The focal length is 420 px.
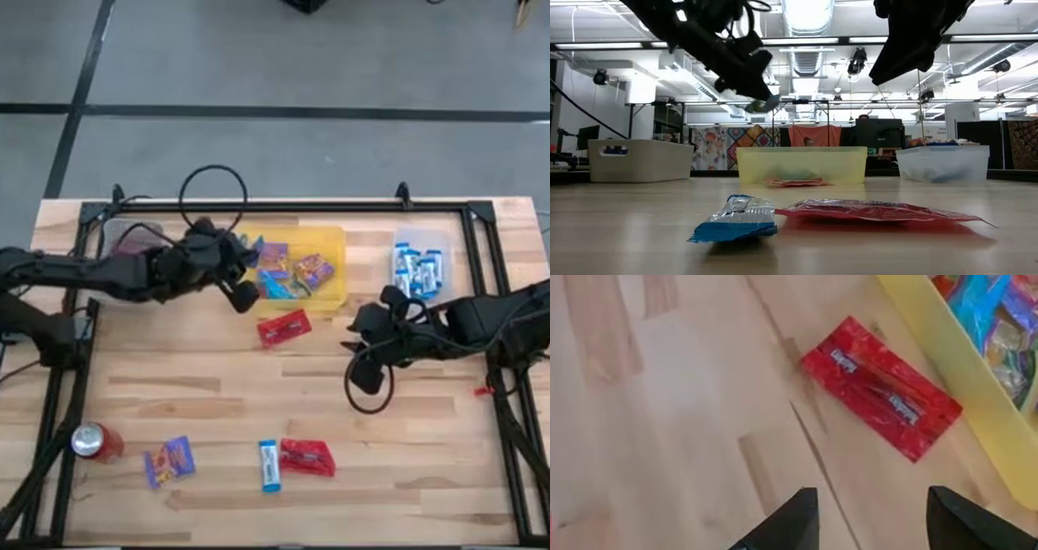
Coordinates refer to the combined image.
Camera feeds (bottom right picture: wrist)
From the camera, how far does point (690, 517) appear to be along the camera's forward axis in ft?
0.89

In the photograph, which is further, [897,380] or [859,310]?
[859,310]

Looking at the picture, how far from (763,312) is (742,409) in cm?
8.7

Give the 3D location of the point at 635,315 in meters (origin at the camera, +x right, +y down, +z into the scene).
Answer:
(-0.123, -0.076, 0.354)

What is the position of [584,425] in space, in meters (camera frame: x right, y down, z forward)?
(-0.143, 0.010, 0.310)

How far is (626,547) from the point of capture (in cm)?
26.6

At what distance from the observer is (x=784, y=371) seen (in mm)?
315

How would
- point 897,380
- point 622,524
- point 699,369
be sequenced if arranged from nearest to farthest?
point 622,524 → point 897,380 → point 699,369

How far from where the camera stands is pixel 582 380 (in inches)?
12.92

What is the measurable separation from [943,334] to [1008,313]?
0.289ft

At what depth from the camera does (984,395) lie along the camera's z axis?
0.24 m

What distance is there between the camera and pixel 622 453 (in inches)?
11.67

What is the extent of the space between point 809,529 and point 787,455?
0.661ft

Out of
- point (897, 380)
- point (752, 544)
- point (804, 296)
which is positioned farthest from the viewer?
point (804, 296)

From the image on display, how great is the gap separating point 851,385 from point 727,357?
0.10 m

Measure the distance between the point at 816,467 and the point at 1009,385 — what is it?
0.14 meters

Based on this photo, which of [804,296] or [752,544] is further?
[804,296]

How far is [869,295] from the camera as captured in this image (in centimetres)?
34.2

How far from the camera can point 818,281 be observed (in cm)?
35.3

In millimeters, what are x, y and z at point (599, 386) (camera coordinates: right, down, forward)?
(-139, -18, 324)

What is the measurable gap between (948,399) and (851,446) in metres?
0.07

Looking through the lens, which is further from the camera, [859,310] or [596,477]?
[859,310]

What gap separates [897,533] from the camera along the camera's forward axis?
0.823ft
